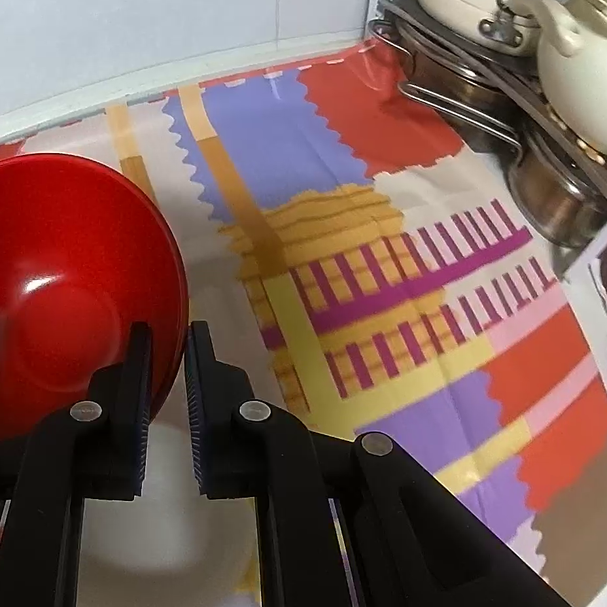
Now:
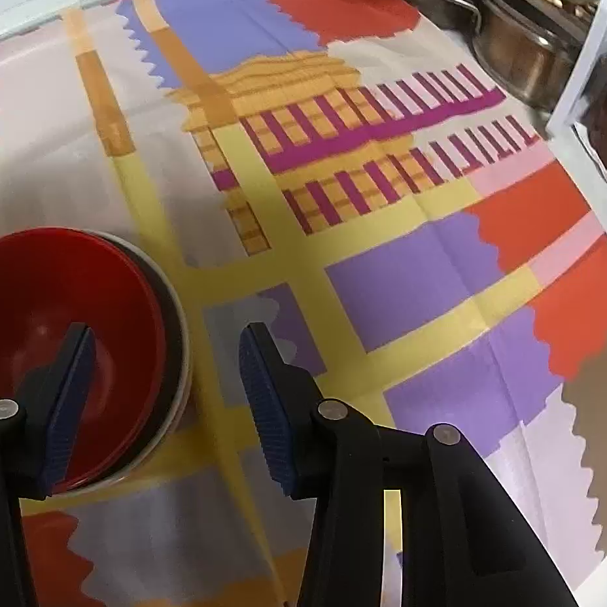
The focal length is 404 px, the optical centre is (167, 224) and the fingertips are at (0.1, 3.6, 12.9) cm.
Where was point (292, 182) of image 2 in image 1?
[334, 343]
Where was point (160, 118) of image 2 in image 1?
[213, 261]
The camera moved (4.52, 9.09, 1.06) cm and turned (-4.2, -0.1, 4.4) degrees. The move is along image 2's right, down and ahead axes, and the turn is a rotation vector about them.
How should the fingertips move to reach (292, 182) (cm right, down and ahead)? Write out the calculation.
Same point in image 1: (334, 343)
Lens distortion: too large to triangulate
Estimated depth ~ 27.6 cm
Right of the camera ~ 8.9 cm
Down from the camera ~ -3.0 cm
From the fingertips = (right, down, depth) - fingertips = (8.9, -3.0, 27.6) - (0.1, 3.6, 12.9) = (8.8, -6.6, 14.7) cm
Between the fingers? no
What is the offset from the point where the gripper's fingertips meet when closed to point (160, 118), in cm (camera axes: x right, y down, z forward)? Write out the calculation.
Same point in image 1: (213, 261)
Lens distortion: small
With the camera's turn undone = (213, 261) rotated by (4.2, 0.1, -4.4) degrees = (215, 228)
Disparity in y = 228 - 118 = 110 px
Pixels from centre = 228 - 224 = 4 px
Depth = (focal length * move down - pixels from centre * move ahead) / disparity = (404 * 9.09 - 4 * 1.06) / 110 = (3672.36 - 4.24) / 110 = 3668.12 / 110 = 33.3 cm
Right of the camera ~ -0.6 cm
Down from the camera ~ -9.0 cm
From the fingertips = (right, down, depth) - fingertips = (-0.6, -9.0, 33.3) - (0.1, 3.6, 12.9) = (-0.7, -12.6, 20.4) cm
Between the fingers? no
